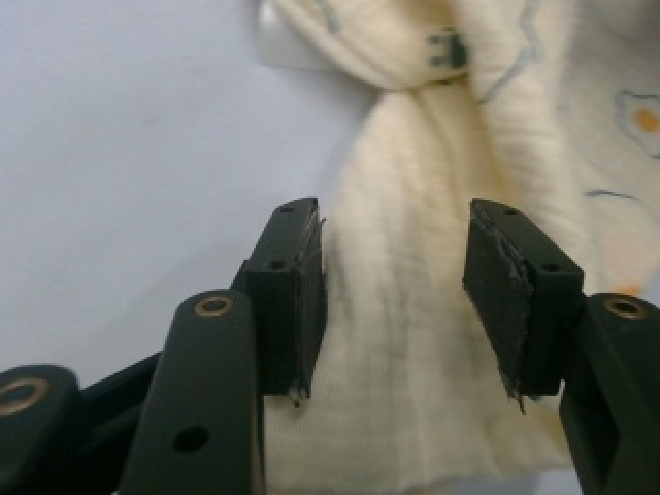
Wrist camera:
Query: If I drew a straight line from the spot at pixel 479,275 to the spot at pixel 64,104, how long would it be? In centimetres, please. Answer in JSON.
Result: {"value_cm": 12.6}
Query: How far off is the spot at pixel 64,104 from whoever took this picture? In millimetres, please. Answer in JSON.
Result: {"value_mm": 135}
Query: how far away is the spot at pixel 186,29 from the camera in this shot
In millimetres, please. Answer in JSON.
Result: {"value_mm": 151}
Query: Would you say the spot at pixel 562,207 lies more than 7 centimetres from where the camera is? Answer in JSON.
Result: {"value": true}
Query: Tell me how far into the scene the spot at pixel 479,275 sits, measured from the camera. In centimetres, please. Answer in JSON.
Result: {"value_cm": 9.7}
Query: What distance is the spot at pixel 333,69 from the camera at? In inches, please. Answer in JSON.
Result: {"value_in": 6.0}
